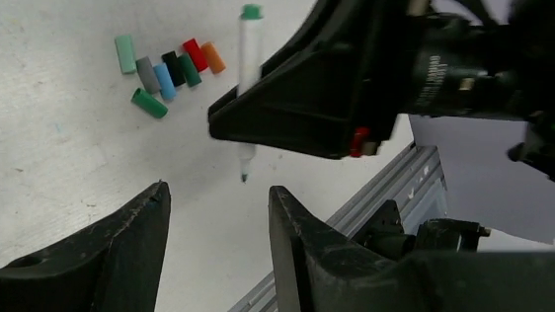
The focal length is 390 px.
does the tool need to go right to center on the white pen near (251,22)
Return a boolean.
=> True
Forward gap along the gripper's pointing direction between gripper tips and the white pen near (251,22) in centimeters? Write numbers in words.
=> Ten centimetres.
